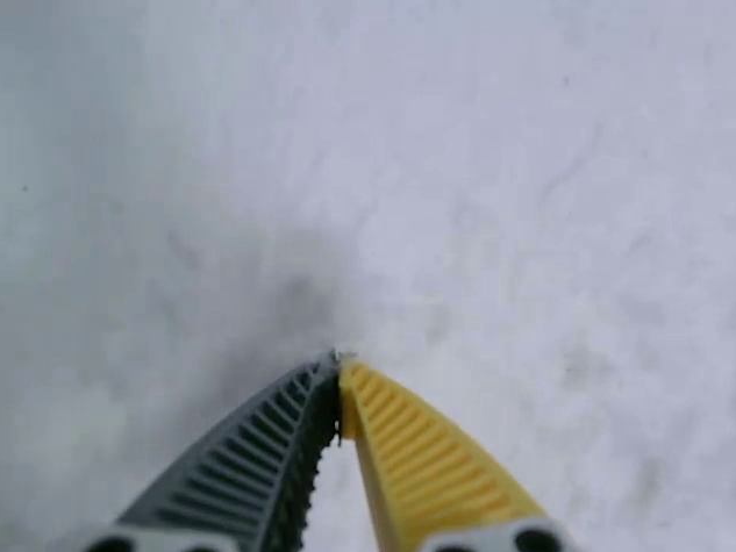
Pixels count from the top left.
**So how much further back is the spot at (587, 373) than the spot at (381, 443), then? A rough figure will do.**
about 37 millimeters

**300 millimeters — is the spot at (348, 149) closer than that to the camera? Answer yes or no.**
yes

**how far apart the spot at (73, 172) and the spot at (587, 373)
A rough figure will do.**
about 145 millimeters

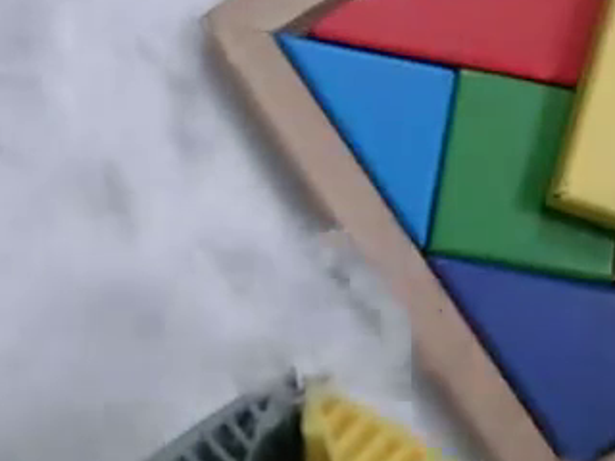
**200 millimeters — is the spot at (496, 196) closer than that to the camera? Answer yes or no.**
yes

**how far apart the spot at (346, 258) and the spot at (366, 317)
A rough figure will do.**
about 12 millimeters

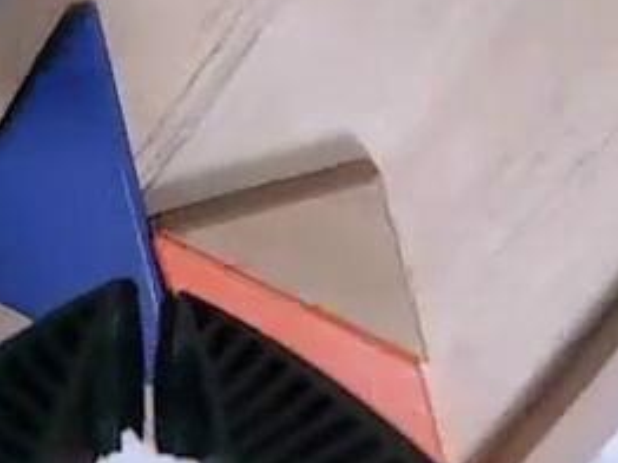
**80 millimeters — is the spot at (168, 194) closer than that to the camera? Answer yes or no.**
no

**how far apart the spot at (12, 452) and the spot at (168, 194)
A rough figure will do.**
about 77 millimeters

